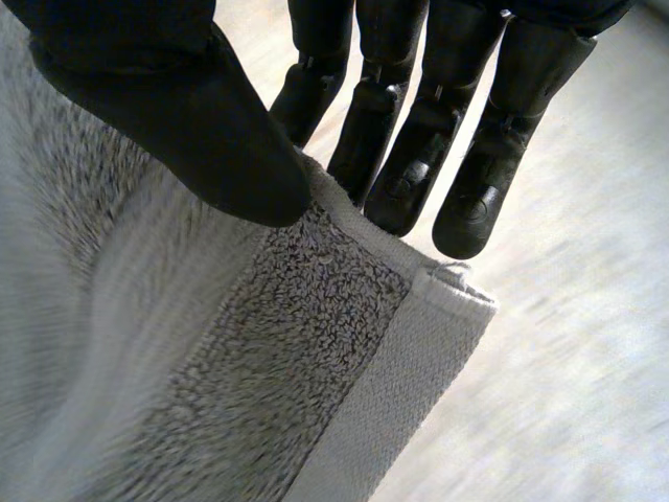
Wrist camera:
**Question:** Q: distance between the spot at (467, 388) and the spot at (423, 478)?
A: 140 millimeters B: 68 millimeters
**Answer:** A

**Question:** How far does the spot at (423, 478) lie from the point of view of this shot?
A: 887 millimeters B: 559 millimeters
**Answer:** B

**Question:** Find the depth of the spot at (467, 388).
A: 609 millimeters B: 160 millimeters C: 1187 millimeters D: 312 millimeters
**Answer:** A

**Question:** distance from camera to the spot at (448, 414)?
A: 594 millimeters B: 194 millimeters C: 111 millimeters D: 339 millimeters
**Answer:** A

